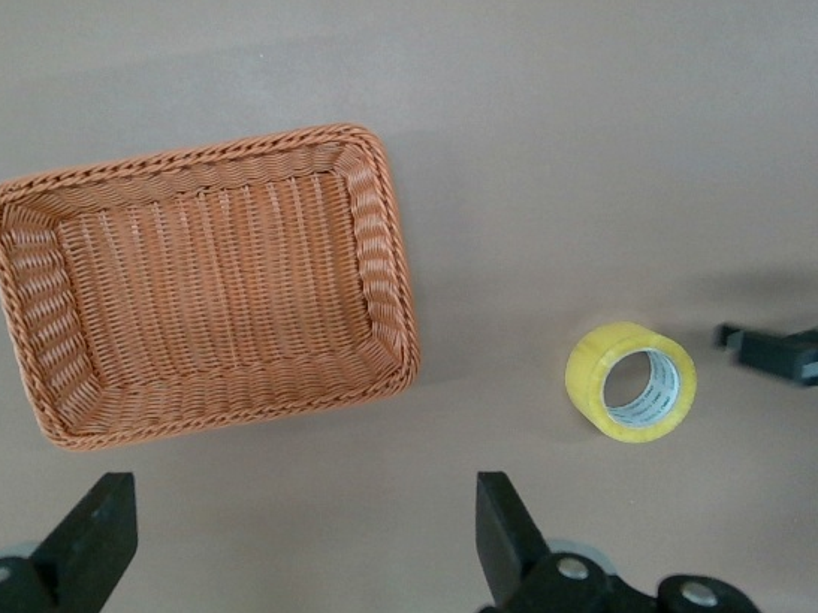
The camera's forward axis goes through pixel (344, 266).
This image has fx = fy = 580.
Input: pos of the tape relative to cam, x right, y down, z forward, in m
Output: 0.315, 0.135, 0.569
